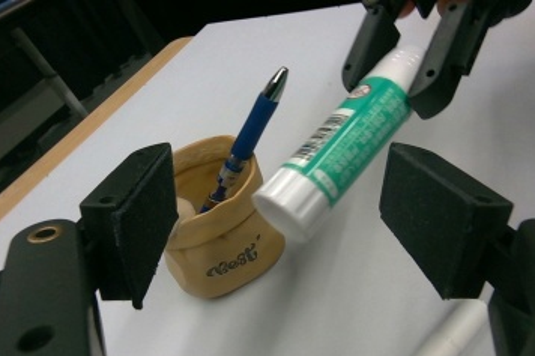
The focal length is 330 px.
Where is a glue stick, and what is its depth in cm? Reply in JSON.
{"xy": [295, 199], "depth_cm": 11.3}
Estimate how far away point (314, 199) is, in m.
0.114
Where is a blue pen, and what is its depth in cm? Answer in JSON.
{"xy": [266, 102], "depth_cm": 16.6}
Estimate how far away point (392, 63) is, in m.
0.134
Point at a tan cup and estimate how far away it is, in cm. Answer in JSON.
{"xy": [224, 245], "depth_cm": 18.7}
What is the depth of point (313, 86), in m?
0.363
